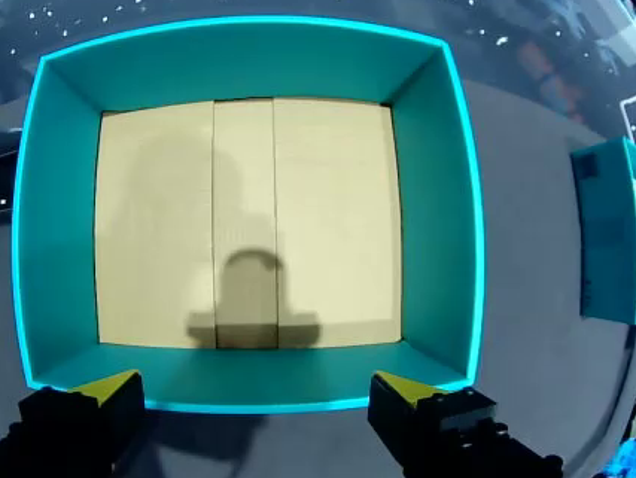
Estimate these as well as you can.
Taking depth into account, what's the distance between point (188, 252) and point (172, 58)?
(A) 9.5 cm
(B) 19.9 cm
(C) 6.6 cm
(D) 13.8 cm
B

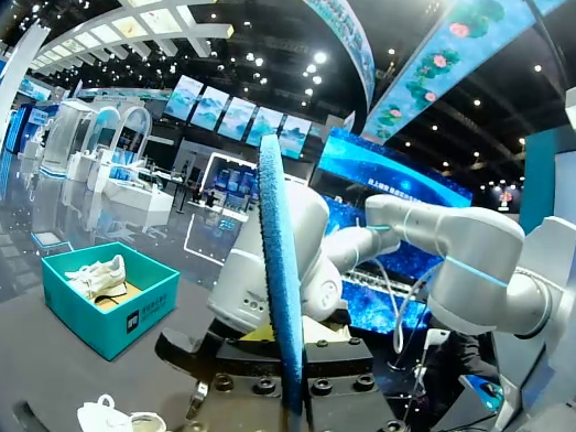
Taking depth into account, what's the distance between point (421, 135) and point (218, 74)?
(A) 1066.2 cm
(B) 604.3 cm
B

